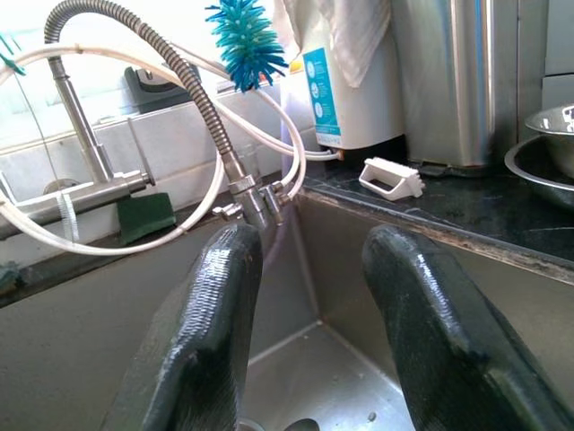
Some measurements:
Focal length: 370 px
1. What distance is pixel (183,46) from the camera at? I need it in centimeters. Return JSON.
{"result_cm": 30.9}
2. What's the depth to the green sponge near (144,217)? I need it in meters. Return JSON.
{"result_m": 0.416}
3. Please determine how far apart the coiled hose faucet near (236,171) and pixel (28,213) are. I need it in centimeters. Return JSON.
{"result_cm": 22.0}
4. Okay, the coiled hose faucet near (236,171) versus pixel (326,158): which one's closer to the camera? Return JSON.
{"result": "coiled hose faucet near (236,171)"}
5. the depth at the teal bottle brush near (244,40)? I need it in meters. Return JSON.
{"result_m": 0.311}
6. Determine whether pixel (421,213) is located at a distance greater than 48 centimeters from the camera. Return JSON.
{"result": false}
